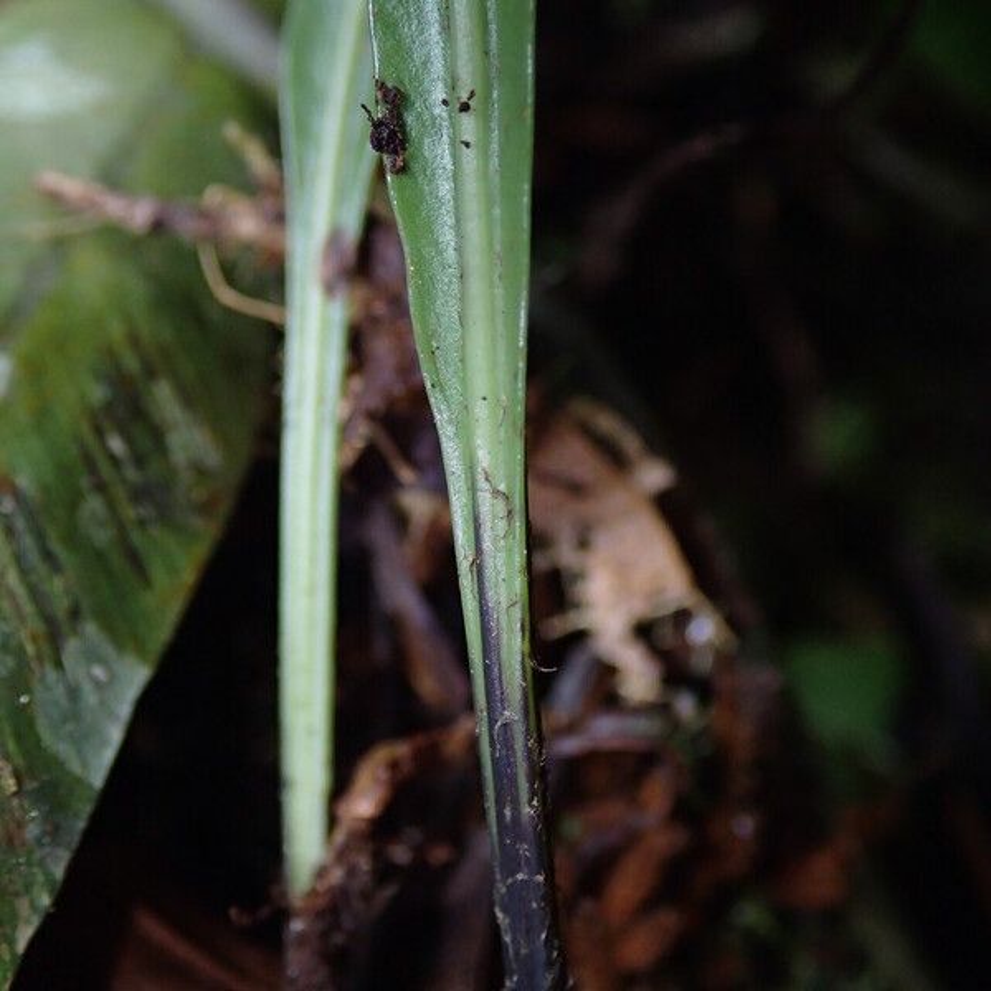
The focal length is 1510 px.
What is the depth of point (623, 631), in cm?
14.9
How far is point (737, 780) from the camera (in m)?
0.154
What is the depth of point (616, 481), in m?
0.152
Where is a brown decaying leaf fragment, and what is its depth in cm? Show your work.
Location: (610, 544)
Edges: (570, 408), (659, 696)
Apparent size = √((659 − 570)² + (696 − 408)²) = 301 px
Physical size ≈ 3.0 cm
Distance from the camera = focal length × physical size ÷ apparent size = 1510 × 3.0 ÷ 301 = 15.0 cm
